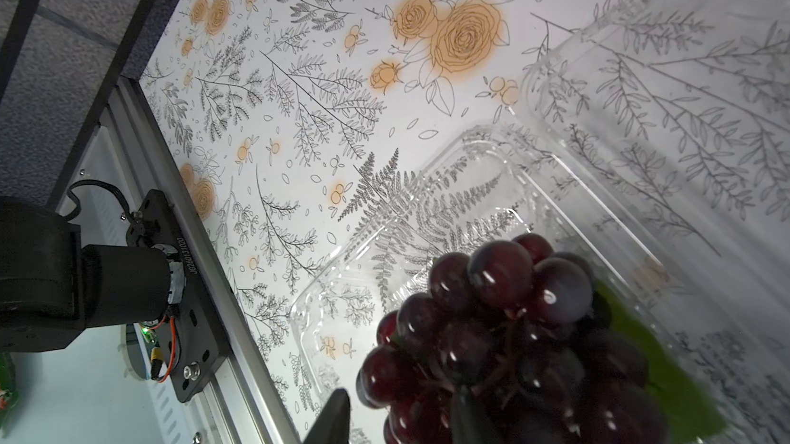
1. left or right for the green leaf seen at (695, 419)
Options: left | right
right
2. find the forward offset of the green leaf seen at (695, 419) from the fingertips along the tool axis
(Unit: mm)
17 mm
